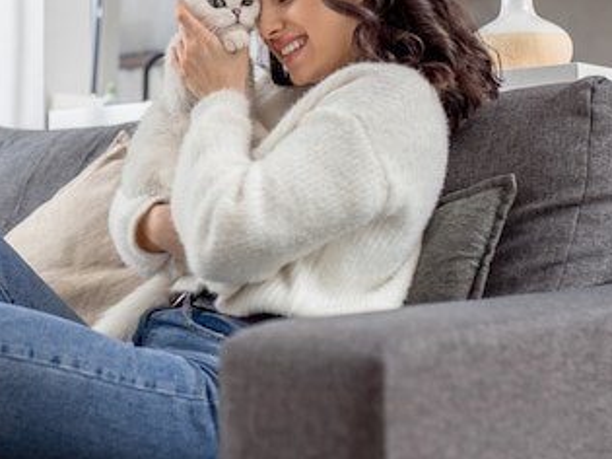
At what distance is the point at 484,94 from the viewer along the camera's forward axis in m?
1.58

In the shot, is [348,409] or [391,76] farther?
[391,76]

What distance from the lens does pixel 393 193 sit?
51.5 inches

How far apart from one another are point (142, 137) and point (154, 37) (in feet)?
11.0

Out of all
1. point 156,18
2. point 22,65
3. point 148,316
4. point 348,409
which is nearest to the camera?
point 348,409

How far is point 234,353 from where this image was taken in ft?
3.31

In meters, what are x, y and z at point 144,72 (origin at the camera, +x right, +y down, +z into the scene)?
(-0.58, -0.56, 4.56)

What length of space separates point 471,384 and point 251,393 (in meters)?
0.17

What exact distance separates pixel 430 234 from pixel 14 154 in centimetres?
115

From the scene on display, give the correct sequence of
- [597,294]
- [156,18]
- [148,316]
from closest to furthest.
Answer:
[597,294], [148,316], [156,18]

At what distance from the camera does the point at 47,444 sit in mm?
1244

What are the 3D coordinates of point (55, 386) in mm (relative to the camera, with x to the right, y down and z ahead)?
(-242, 151, 1231)

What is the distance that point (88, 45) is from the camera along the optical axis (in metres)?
3.60

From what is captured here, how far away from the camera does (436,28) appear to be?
1.53 m

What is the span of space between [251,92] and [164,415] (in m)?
0.50

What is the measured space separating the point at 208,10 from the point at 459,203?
385 mm

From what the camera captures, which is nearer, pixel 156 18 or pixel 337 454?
pixel 337 454

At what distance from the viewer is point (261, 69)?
180 centimetres

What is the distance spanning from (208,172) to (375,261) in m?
0.20

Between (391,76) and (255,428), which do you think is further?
(391,76)

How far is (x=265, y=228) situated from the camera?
50.5 inches

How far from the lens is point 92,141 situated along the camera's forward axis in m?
2.25

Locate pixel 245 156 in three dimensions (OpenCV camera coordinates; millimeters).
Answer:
(-65, -79, 1393)
